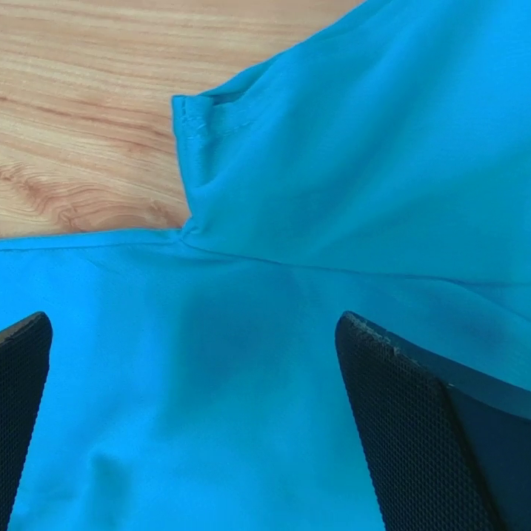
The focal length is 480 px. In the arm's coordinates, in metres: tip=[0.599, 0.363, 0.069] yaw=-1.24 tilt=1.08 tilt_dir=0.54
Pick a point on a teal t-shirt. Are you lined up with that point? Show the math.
Teal t-shirt: pixel (429, 165)
Going straight down, the gripper lands at: (235, 324)
Error right in the picture ≈ 0.072 m
Error up in the picture ≈ 0.052 m
Picture right, in the arm's axes = (cos(yaw), sin(yaw)) = (cos(-1.24), sin(-1.24)) = (0.325, -0.946)
Picture up, in the arm's axes = (-sin(yaw), cos(yaw)) = (0.946, 0.325)
Move = error right · picture right + error up · picture up = 0.072 · (0.325, -0.946) + 0.052 · (0.946, 0.325) = (0.073, -0.051) m
Target = tip + move = (0.599, 0.363) + (0.073, -0.051) = (0.672, 0.312) m
Distance to move = √(0.073² + (-0.051)²) = 0.089 m
Lined up (within 0.02 m)? 0.089 ≥ 0.02, so no
